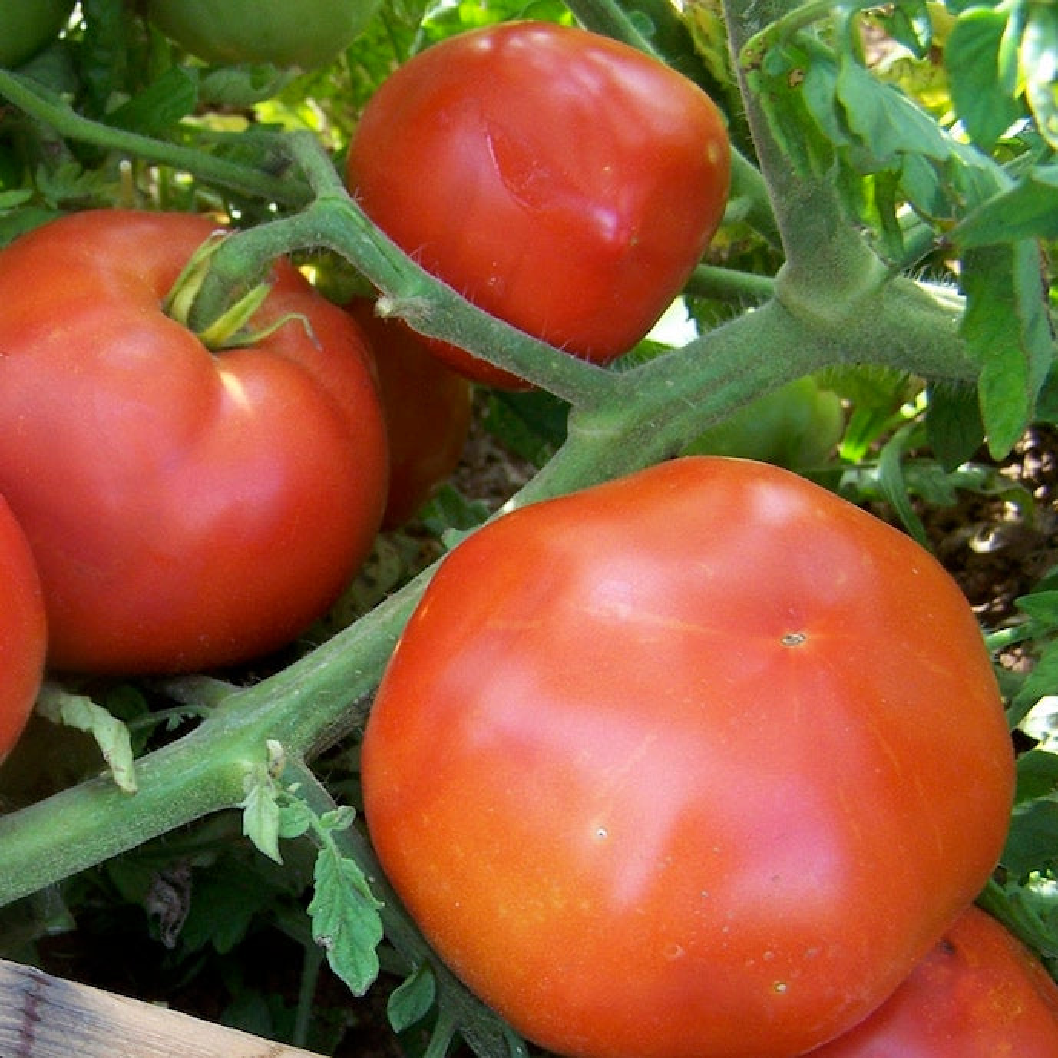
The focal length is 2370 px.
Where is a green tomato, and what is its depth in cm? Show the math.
Position in the image: (779, 427)
Edge pixels: (685, 449), (843, 413)
Apparent size = sqrt((843 - 685)**2 + (449 - 413)**2) = 162 px
Physical size ~ 3.8 cm
Distance from the camera = focal length * physical size / apparent size = 2370 * 3.8 / 162 = 55.6 cm
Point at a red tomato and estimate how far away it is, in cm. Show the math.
Position in the image: (547, 181)
Edge pixels: (366, 114), (707, 240)
Apparent size = sqrt((707 - 366)**2 + (240 - 114)**2) = 364 px
Physical size ~ 6.8 cm
Distance from the camera = focal length * physical size / apparent size = 2370 * 6.8 / 364 = 44.3 cm
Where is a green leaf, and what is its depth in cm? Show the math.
Position in the image: (1008, 337)
Edge pixels: (1005, 246), (1009, 449)
Apparent size = sqrt((1009 - 1005)**2 + (449 - 246)**2) = 203 px
Physical size ~ 3.3 cm
Distance from the camera = focal length * physical size / apparent size = 2370 * 3.3 / 203 = 38.5 cm
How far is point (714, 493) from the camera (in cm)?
40.5
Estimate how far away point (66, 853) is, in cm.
40.9
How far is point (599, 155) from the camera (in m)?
0.438
